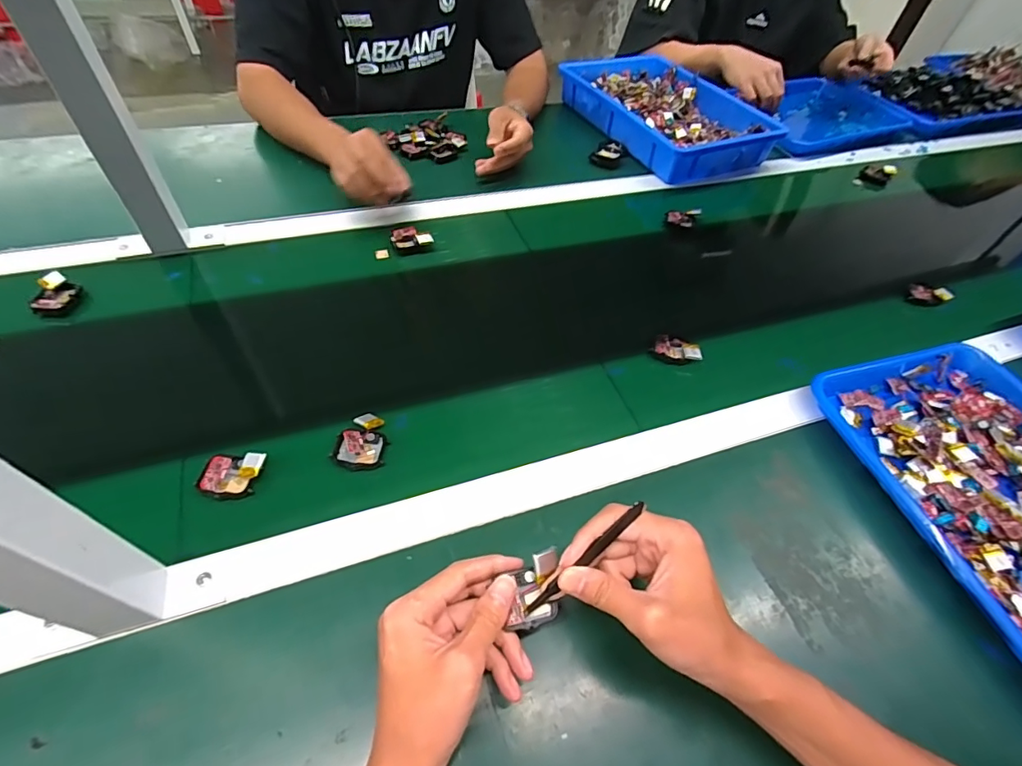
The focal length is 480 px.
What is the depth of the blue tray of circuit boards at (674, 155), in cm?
89.3
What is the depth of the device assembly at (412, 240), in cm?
63.3
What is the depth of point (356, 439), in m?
0.435
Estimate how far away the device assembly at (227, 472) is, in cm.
41.1
